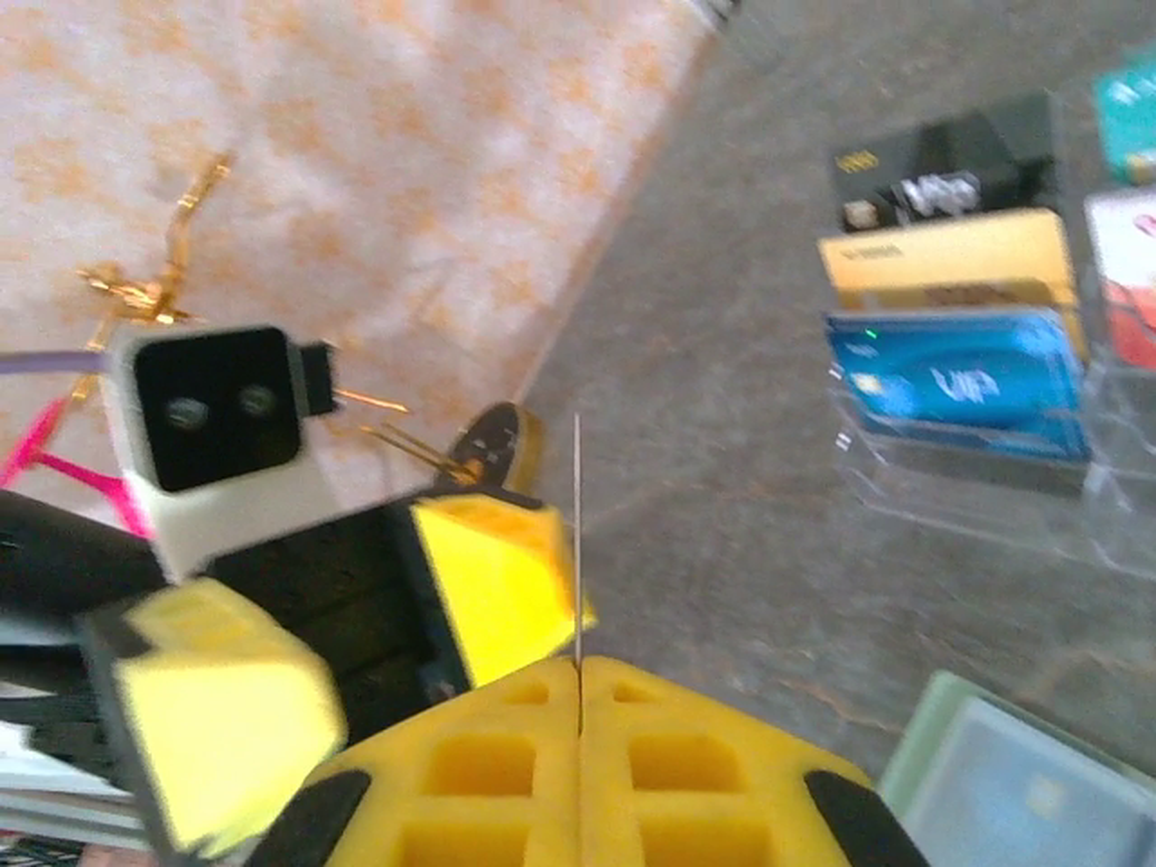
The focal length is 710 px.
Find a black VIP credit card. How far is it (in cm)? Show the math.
Pixel: (981, 161)
Endpoints: (834, 175), (1055, 149)
Size in the image = sqrt((1055 - 834)^2 + (175 - 149)^2) = 223 px
Physical size ≈ 8.0 cm
Distance from the camera = focal length * physical size / size in the image = 710 * 8.0 / 223 = 25.5 cm
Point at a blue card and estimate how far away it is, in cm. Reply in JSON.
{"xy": [985, 380], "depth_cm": 24.3}
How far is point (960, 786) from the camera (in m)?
0.235
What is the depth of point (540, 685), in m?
0.082
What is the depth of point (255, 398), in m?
0.193
